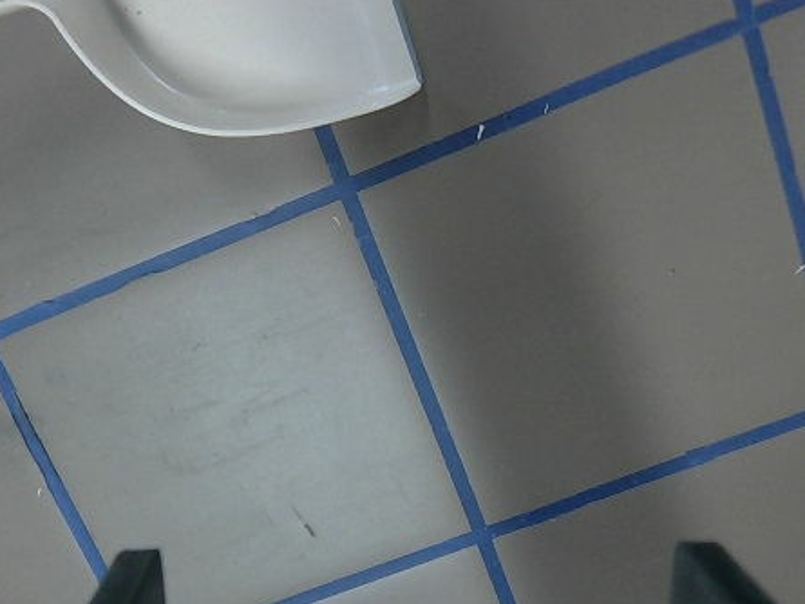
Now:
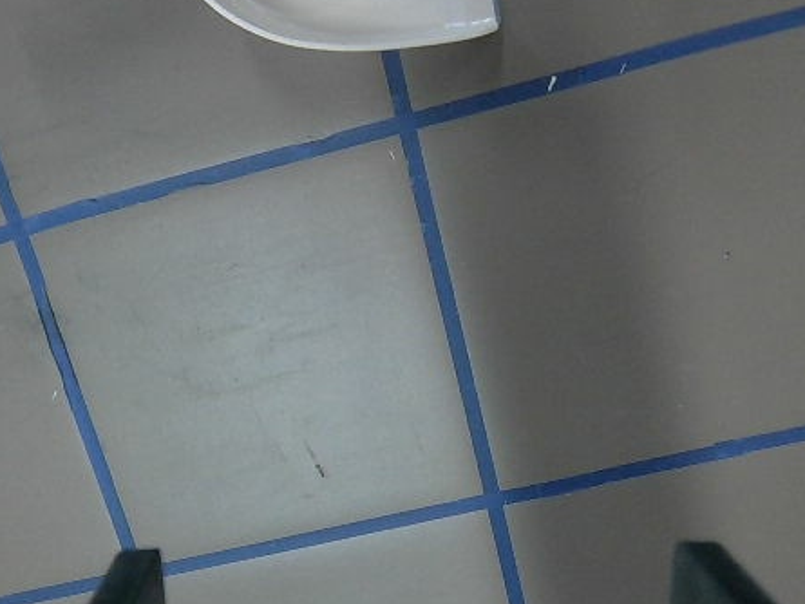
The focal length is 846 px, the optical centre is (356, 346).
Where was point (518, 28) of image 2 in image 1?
[440, 84]
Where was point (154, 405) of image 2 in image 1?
[138, 490]
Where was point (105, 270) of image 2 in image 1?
[72, 366]
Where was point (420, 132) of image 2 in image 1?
[360, 195]
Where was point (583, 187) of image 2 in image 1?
[524, 226]
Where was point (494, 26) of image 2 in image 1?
[417, 86]
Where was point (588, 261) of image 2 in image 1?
[540, 295]
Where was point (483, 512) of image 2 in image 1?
[474, 548]
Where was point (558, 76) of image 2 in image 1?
[485, 124]
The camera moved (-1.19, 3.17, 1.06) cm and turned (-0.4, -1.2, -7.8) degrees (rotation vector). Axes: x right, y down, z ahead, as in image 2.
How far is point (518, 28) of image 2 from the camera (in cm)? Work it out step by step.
Same point in image 1: (440, 84)
Lens distortion: small
Corrected for the turn = (440, 84) rotated by (0.4, 1.2, 7.8) degrees = (493, 92)
Parallax in y = 92 − 28 = 64 px
Pixels from centre = 92 − 346 = -254 px
Depth = (focal length × move down − pixels from centre × move ahead) / parallax = (846 × 3.17 − (-254) × 1.06) / 64 = (2681.82 − (-269.24)) / 64 = 2951.06 / 64 = 46.1 cm
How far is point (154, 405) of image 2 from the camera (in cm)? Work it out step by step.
Same point in image 1: (138, 490)
Lens distortion: small
Corrected for the turn = (138, 490) rotated by (0.4, 1.2, 7.8) degrees = (140, 454)
Parallax in y = 454 − 405 = 49 px
Pixels from centre = 454 − 346 = 108 px
Depth = (focal length × move down − pixels from centre × move ahead) / parallax = (846 × 3.17 − 108 × 1.06) / 49 = (2681.82 − 114.48) / 49 = 2567.34 / 49 = 52.4 cm
